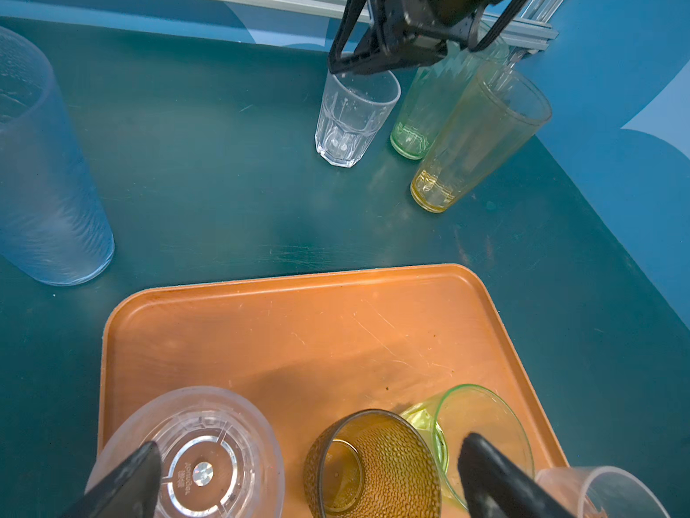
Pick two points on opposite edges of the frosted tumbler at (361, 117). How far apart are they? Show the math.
Real span ≈ 7.3 cm
Edges: (320, 110), (384, 122)
Apparent span = √((384 - 320)² + (122 - 110)²) = 65 px
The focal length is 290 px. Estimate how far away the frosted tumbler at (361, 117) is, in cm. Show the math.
Depth = focal length · real span / apparent span = 290 · 7.3 / 65 = 32.6 cm
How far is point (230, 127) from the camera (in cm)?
35.6
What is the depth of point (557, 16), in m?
0.559
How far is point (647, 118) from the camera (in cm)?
47.4
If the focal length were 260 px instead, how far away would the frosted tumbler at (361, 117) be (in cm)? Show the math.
Depth = focal length · real span / apparent span = 260 · 7.3 / 65 = 29.2 cm
